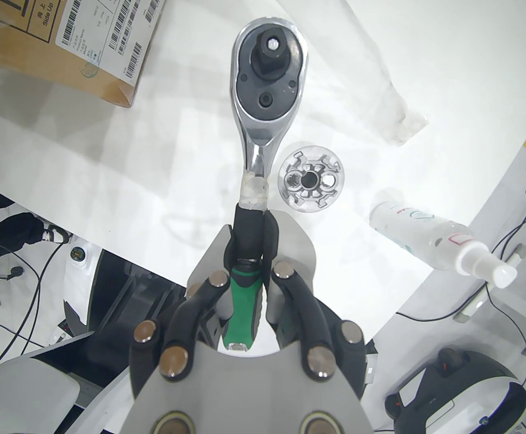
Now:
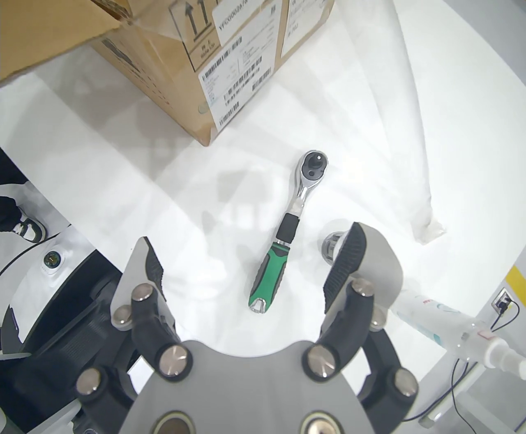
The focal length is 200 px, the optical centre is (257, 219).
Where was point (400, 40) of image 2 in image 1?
out of view
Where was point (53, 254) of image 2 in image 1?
[76, 249]
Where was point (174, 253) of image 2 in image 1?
[145, 223]
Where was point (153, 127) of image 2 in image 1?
[75, 106]
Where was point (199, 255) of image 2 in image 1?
[168, 219]
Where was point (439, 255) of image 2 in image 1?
[422, 152]
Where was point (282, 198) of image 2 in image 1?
[227, 138]
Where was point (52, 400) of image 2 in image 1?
[120, 361]
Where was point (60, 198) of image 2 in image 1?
[34, 204]
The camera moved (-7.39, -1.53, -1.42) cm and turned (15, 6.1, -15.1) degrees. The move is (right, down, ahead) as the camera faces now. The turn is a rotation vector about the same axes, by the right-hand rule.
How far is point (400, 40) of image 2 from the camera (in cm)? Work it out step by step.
Same point in image 1: out of view, so can't triangulate
Depth ≈ 24.2 cm
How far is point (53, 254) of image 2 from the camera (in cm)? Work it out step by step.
Same point in image 1: (76, 249)
Lens distortion: too large to triangulate
Depth ≈ 52.1 cm
